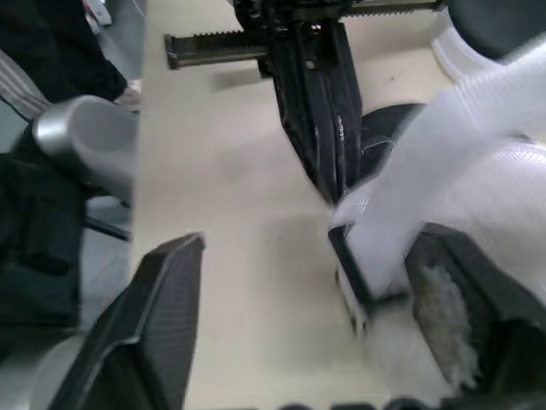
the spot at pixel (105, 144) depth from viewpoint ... 0.33 meters.
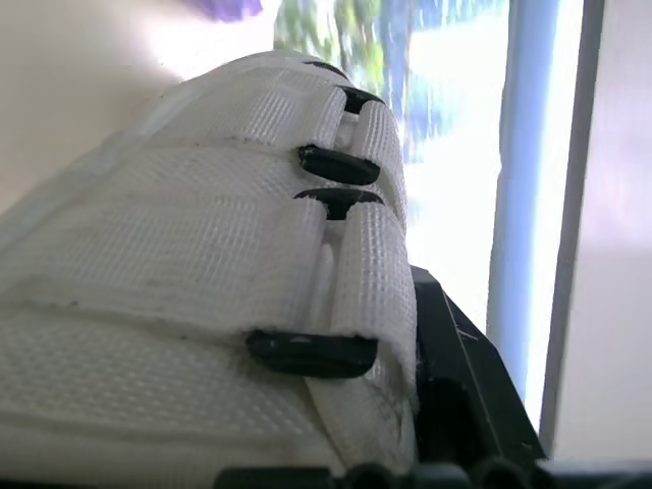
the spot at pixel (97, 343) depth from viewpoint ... 0.07 meters.
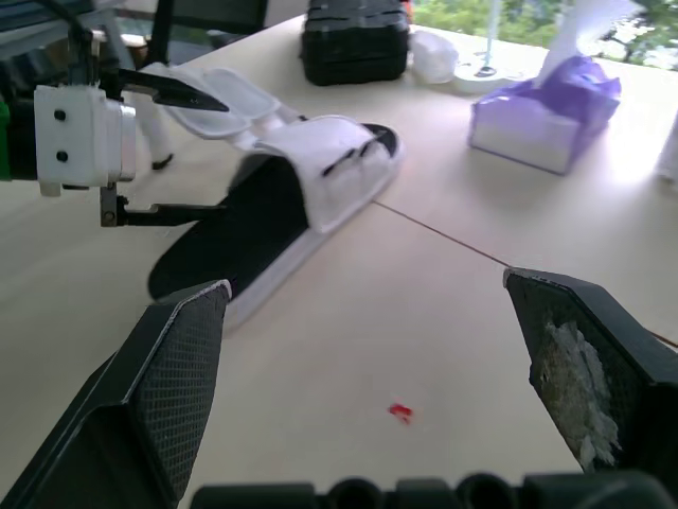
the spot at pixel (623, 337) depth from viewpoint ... 0.06 meters.
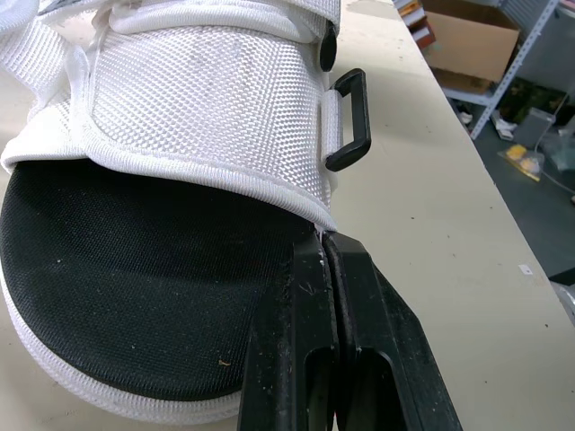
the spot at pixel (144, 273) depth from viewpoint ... 0.10 meters.
